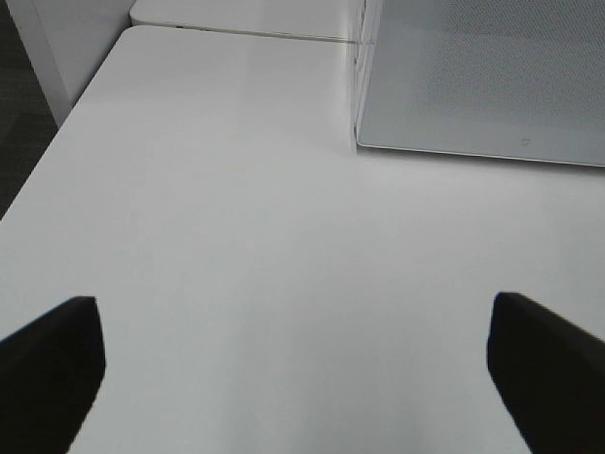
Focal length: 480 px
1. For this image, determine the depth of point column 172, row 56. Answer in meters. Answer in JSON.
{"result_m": 0.642}
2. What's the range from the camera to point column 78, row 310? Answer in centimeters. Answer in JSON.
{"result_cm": 10.8}
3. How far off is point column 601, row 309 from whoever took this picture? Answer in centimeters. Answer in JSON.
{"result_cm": 41.5}
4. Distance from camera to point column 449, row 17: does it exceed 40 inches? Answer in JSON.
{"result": false}
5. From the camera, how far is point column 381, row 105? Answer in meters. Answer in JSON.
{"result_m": 0.471}
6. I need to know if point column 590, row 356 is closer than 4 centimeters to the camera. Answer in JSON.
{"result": false}
